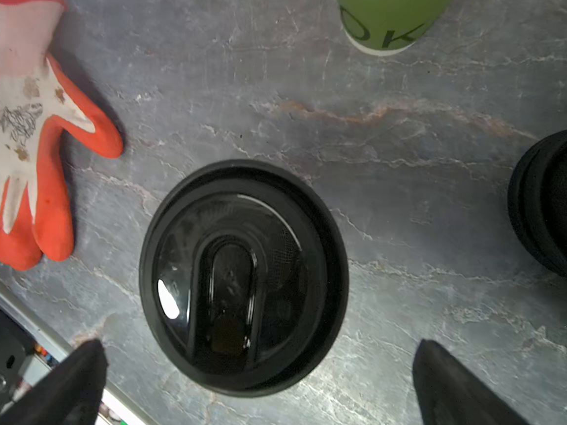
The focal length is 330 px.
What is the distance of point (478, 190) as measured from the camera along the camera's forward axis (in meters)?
0.230

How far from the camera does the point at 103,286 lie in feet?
0.873

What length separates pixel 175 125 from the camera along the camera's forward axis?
0.258m

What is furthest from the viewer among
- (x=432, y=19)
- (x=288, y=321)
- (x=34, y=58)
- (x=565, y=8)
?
(x=34, y=58)

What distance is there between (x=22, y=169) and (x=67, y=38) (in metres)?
0.118

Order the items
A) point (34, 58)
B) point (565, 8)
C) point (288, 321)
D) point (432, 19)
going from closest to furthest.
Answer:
point (288, 321)
point (432, 19)
point (565, 8)
point (34, 58)

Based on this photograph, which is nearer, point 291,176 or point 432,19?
point 291,176

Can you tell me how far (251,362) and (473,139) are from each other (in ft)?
0.657

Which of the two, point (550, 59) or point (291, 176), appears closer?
point (291, 176)

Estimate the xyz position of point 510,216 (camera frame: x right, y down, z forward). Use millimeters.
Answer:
(145, 1, 229)

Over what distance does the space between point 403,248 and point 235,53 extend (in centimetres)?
18.5

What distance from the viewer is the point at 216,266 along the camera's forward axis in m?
0.124

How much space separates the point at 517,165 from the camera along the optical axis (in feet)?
0.746

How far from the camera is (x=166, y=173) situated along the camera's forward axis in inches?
10.19

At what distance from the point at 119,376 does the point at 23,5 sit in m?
0.304

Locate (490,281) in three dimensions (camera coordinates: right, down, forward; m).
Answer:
(0.131, 0.039, 0.230)

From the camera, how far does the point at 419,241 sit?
235mm

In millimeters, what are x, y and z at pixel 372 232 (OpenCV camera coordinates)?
(60, 11, 239)

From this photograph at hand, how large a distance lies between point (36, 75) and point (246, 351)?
0.907 ft

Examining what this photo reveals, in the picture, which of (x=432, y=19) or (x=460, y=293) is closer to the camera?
(x=432, y=19)

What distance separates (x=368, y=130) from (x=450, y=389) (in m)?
0.180

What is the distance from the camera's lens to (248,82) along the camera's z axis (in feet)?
0.820

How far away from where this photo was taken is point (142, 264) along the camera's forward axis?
0.414 ft
